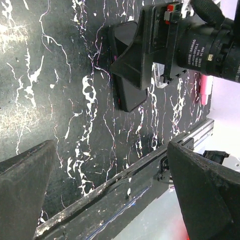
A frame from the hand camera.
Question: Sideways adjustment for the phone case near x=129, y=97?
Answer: 1.2 inches right

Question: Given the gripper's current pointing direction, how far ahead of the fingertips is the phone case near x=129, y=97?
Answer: Around 7.2 inches

